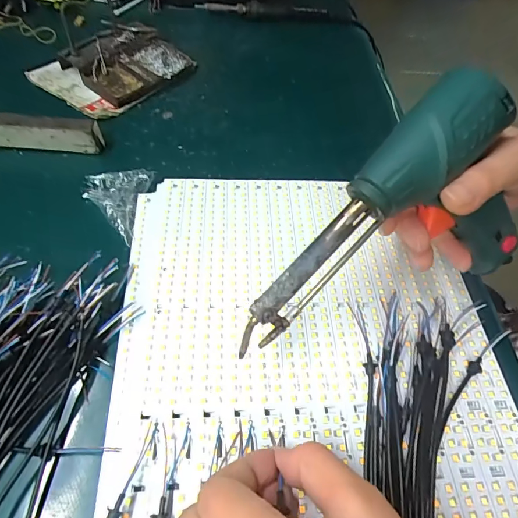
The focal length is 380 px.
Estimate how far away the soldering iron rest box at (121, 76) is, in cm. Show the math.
Opposite edges: (25, 74), (196, 63)
Actual span ≈ 19.7 cm
Span in the image = √((196 − 25)² + (74 − 63)²) = 171 px
Depth = focal length × actual span / span in the image = 380 × 19.7 / 171 = 43.8 cm
